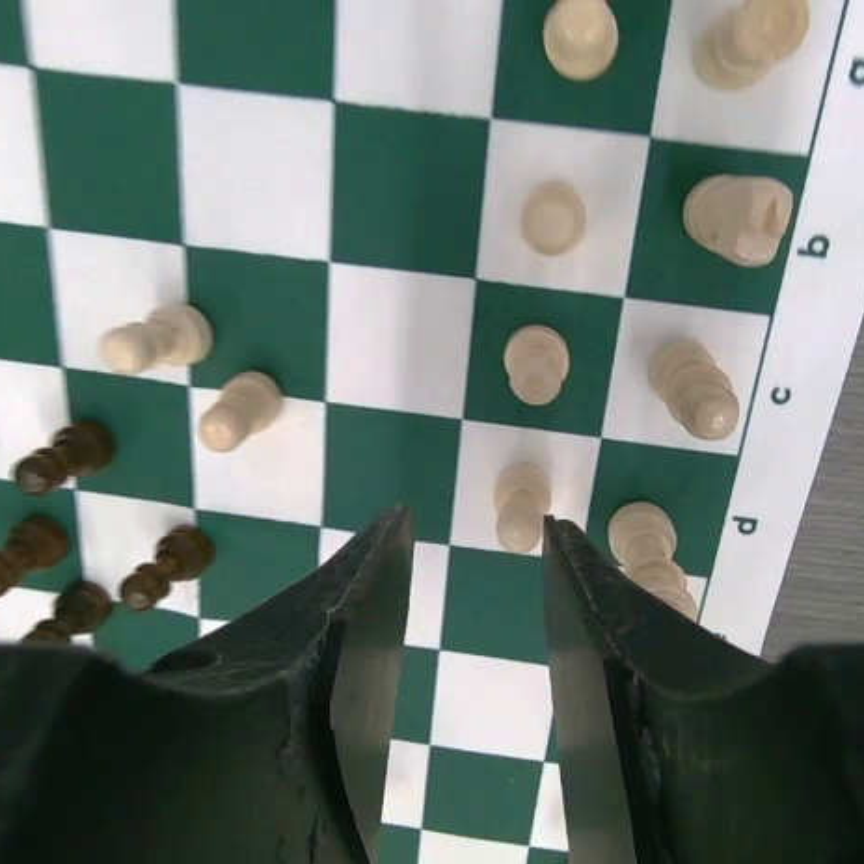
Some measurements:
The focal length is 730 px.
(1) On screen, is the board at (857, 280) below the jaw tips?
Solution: No.
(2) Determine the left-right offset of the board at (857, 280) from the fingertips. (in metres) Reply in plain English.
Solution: Measured sideways from the fingers, the position of the board at (857, 280) is 0.091 metres right.
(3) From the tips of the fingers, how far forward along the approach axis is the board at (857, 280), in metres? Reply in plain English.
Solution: The remaining forward travel before the fingers are even with the board at (857, 280) is 0.060 metres.
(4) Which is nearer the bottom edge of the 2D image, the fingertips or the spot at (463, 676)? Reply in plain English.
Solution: The spot at (463, 676) is closer to the bottom edge than the fingertips.
